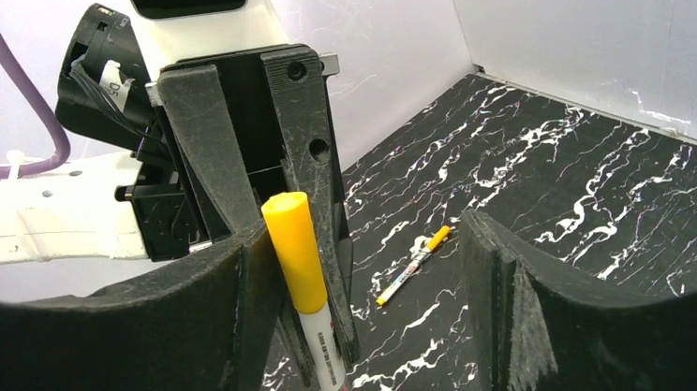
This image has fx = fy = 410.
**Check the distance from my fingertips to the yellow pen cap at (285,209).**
Approximately 4.6 cm.

